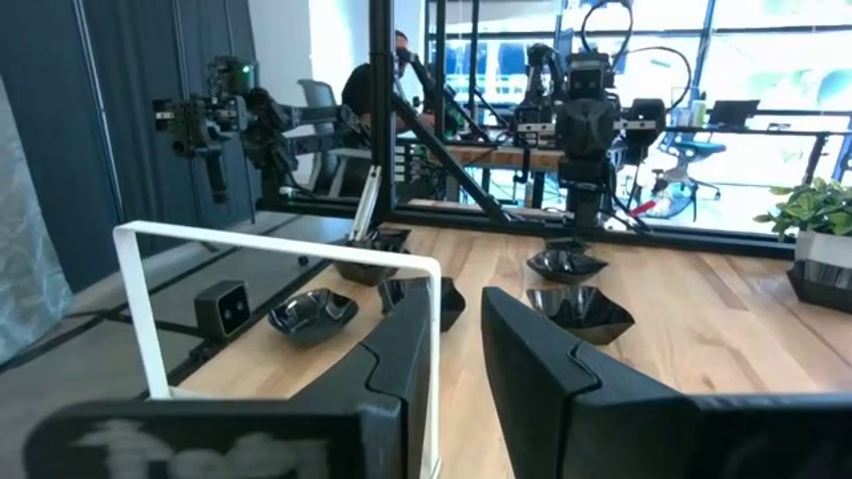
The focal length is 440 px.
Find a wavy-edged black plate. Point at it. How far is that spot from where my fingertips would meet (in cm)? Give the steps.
Where the fingertips would meet: pixel (467, 310), depth ≈ 10.9 cm
Wavy-edged black plate: pixel (312, 317), depth ≈ 43.4 cm
Ahead = object depth - fingertip depth = 43.4 - 10.9 = 32.5 cm
Right of the fingertips ≈ -12.3 cm
Down from the fingertips ≈ 6.3 cm
Distance = √(ahead² + right² + down²) = √(32.5² + (-12.3)² + 6.3²) = 35.3 cm
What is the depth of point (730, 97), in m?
3.97
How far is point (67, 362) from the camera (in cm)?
178.3
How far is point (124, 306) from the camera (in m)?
2.22
